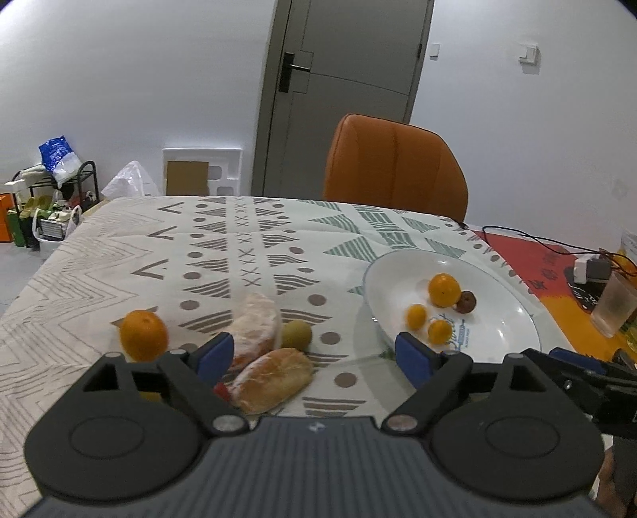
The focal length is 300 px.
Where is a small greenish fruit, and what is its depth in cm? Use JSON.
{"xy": [297, 334], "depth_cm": 23.8}
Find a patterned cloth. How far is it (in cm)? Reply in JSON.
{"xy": [223, 255], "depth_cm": 34.0}
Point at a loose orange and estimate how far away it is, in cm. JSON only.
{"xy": [143, 335], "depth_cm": 18.9}
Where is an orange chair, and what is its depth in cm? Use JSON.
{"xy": [394, 163], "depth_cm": 79.5}
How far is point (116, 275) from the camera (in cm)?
27.3
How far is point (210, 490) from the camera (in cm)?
3.8
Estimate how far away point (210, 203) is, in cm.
45.0
